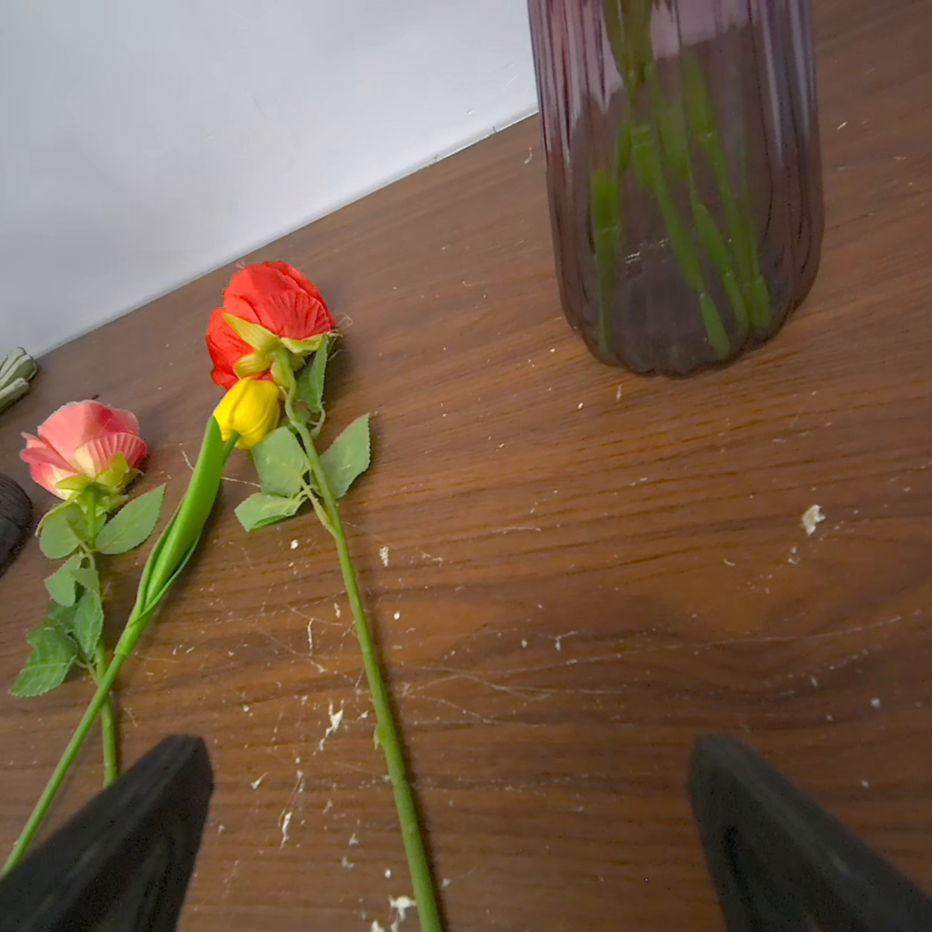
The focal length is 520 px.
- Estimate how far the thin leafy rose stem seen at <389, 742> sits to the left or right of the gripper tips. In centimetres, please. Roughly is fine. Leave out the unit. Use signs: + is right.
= -1
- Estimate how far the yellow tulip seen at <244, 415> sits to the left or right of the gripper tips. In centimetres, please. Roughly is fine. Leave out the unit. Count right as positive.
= -11
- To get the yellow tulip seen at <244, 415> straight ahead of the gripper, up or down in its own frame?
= down
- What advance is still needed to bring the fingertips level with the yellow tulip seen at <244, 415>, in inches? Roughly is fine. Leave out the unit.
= 9
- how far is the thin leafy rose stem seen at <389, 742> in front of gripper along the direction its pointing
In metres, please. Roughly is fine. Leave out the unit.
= 0.07
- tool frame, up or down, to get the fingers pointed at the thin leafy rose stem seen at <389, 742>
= down
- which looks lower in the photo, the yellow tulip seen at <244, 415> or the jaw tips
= the jaw tips
